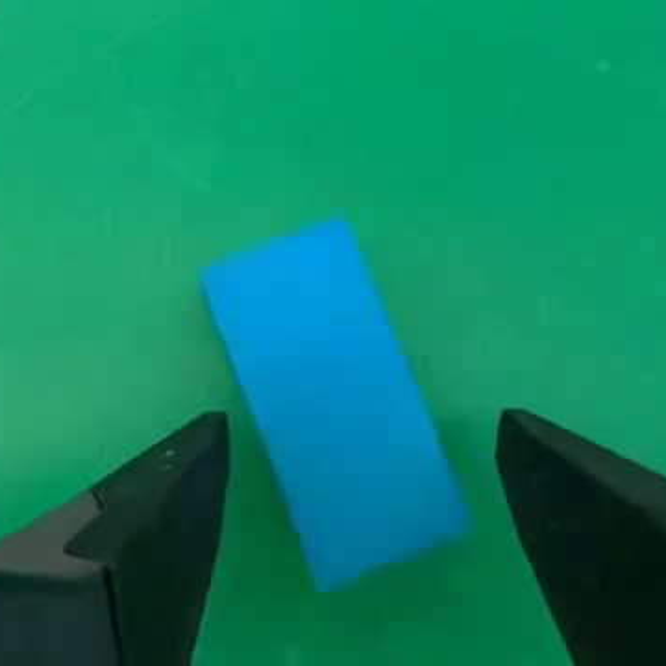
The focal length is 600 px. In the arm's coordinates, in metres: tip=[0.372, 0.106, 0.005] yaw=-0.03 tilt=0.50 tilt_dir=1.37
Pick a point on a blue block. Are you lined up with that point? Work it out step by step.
Blue block: pixel (335, 396)
Where the gripper would land: (359, 443)
Error right in the image ≈ -0.005 m
Error up in the image ≈ 0.009 m
Image right, in the arm's axes = (cos(yaw), sin(yaw)) = (cos(-0.03), sin(-0.03)) = (1.000, -0.030)
Image up, in the arm's axes = (-sin(yaw), cos(yaw)) = (0.030, 1.000)
Move = error right × image right + error up × image up = -0.005 × (1.000, -0.030) + 0.009 × (0.030, 1.000) = (-0.005, 0.009) m
Goal = tip + move = (0.372, 0.106) + (-0.005, 0.009) = (0.367, 0.115) m
Length of the move = √((-0.005)² + 0.009²) = 0.010 m
Lined up (within 0.02 m)? 0.010 < 0.02, so yes
